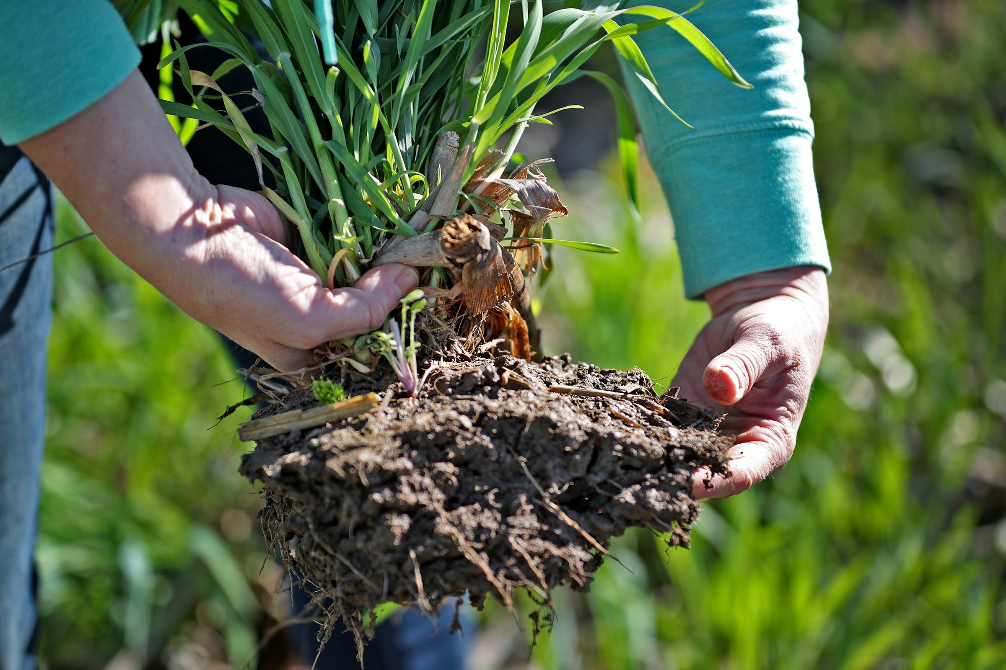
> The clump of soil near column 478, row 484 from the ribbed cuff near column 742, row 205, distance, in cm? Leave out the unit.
21.8
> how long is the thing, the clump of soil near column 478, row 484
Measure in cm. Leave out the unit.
20.2
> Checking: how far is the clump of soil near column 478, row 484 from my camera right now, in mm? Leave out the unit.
373
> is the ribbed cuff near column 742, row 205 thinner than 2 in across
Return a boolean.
False
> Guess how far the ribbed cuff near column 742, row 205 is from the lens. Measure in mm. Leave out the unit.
470
